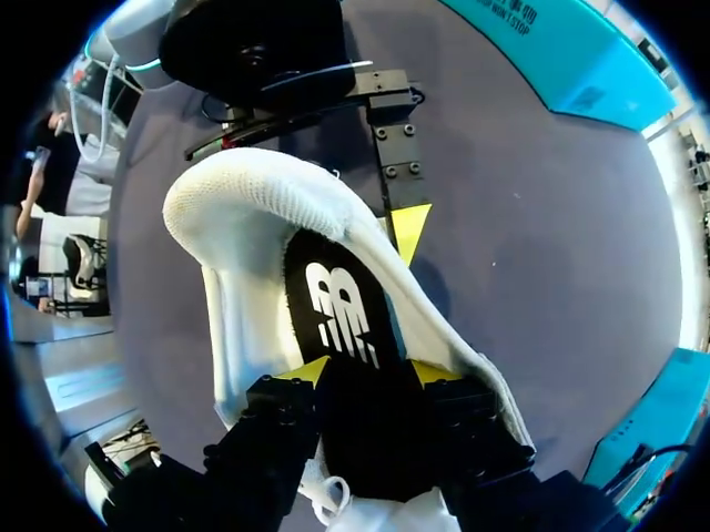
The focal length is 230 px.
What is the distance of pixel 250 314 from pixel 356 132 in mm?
150

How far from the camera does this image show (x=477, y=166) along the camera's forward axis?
0.150m

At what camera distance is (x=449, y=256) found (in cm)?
15.0

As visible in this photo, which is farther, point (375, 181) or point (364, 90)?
point (375, 181)

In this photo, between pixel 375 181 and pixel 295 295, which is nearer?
pixel 295 295

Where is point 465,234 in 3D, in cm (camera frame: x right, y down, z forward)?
(6.5, -2.6, 15.0)

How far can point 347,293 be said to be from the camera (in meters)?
0.109

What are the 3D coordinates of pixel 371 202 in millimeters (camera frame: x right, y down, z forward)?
(0, -48, 156)

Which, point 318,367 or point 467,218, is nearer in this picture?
point 318,367

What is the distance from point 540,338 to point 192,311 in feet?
0.975

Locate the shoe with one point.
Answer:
(244, 200)

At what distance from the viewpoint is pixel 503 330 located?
145mm

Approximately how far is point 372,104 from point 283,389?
0.127m

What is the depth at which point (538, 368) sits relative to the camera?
14.1 centimetres

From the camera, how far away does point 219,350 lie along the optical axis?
0.268ft

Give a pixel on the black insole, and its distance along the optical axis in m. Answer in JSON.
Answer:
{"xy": [340, 311], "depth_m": 0.111}

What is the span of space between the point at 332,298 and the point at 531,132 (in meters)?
0.220

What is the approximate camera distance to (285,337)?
4.42 inches

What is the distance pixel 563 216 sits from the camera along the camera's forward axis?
0.142 metres
